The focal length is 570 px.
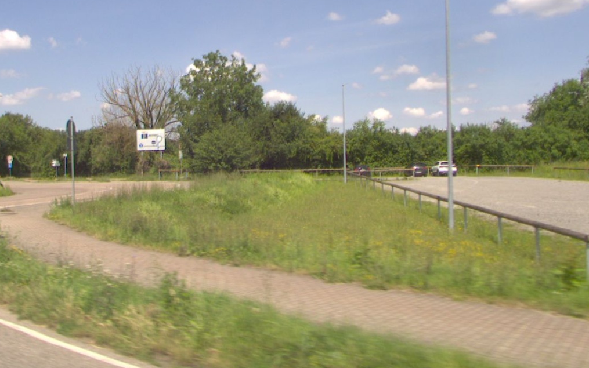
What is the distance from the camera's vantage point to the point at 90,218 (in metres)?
14.5

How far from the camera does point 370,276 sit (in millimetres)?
8538

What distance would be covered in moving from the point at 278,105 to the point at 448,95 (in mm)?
50059

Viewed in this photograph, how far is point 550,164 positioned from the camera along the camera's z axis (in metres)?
66.6

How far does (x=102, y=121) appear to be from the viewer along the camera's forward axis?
73713 mm

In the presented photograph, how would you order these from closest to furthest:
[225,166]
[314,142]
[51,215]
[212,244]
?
[212,244]
[51,215]
[225,166]
[314,142]

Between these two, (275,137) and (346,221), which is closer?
(346,221)

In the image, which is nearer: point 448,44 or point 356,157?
point 448,44

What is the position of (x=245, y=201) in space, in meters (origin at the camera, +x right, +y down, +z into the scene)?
(-2.29, 0.79, 26.03)

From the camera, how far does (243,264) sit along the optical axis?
9601mm

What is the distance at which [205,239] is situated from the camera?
34.6 ft

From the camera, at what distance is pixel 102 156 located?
75164mm

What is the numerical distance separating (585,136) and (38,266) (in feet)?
232

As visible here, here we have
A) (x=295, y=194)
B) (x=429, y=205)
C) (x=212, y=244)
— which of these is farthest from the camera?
(x=295, y=194)

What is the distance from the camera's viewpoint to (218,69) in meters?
72.0

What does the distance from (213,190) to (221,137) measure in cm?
1741

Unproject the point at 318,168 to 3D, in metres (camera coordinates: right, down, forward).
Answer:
(2.57, -1.69, 66.95)

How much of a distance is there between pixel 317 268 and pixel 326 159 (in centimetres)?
5834

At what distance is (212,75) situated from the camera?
7002 cm

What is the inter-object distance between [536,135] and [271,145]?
93.0 feet

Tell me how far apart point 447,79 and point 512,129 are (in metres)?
51.1

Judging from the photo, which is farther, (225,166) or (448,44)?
(225,166)

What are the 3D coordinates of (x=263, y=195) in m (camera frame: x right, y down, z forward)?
(-1.64, 0.55, 28.89)
